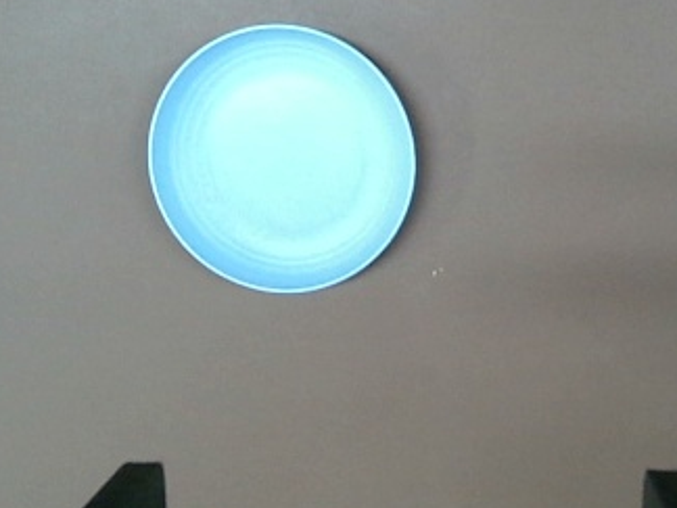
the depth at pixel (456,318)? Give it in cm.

63.5 centimeters.

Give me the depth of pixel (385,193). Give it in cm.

60.7 centimeters.

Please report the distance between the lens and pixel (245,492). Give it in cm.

70.1 centimeters.

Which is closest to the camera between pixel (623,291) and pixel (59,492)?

Pixel (623,291).

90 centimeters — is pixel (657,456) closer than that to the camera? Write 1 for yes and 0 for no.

1

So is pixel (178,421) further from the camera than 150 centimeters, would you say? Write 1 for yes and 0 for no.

0

